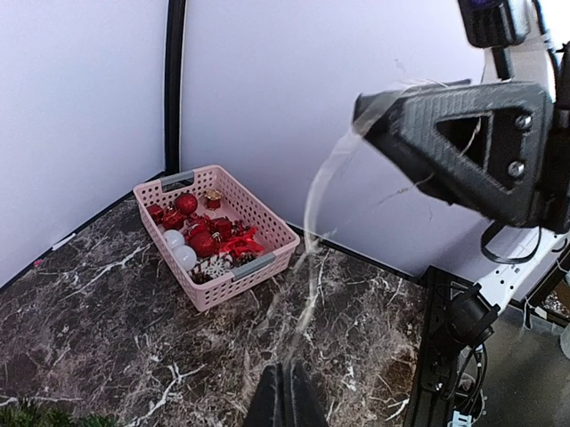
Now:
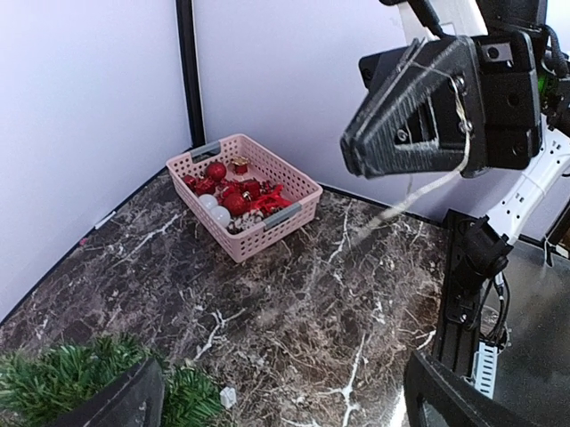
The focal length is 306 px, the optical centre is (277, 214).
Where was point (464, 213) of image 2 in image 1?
[447, 272]
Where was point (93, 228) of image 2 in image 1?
[50, 249]
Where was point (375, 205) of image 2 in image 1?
[353, 256]
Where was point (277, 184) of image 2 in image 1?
[250, 226]
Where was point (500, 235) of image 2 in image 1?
[491, 305]
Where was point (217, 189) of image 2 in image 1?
[186, 224]
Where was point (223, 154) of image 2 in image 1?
[196, 185]
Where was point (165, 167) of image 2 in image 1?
[132, 192]
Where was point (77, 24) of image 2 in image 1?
[56, 22]
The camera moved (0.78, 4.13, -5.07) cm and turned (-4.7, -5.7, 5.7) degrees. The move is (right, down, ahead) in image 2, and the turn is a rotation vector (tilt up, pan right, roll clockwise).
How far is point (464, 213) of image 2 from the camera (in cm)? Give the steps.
Match in image 1: (447, 272)
Lens distortion: too large to triangulate
Depth by eye: about 65.0 cm
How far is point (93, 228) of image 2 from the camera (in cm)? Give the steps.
Match in image 1: (50, 249)
Lens distortion: too large to triangulate
Depth by eye: about 62.9 cm
